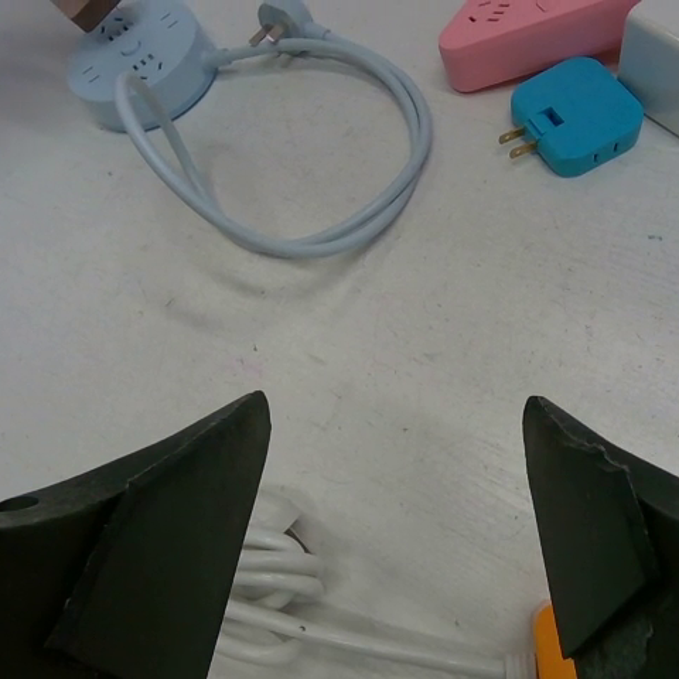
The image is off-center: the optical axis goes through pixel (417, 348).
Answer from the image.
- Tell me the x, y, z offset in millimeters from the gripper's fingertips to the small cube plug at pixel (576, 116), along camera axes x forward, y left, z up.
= (151, -93, 143)
